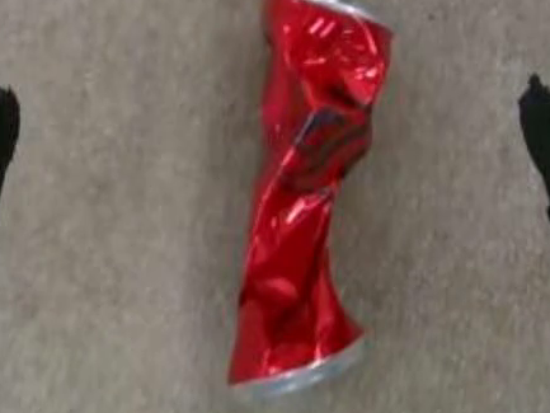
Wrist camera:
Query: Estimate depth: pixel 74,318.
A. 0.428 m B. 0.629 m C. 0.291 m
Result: C. 0.291 m
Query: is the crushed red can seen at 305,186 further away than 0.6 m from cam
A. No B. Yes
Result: A. No
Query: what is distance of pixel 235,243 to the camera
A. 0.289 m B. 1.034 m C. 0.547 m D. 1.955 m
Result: A. 0.289 m
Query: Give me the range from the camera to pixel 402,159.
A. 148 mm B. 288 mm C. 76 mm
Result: B. 288 mm
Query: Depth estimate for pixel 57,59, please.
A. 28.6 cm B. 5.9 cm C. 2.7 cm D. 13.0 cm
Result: A. 28.6 cm
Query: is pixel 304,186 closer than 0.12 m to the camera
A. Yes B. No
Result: B. No
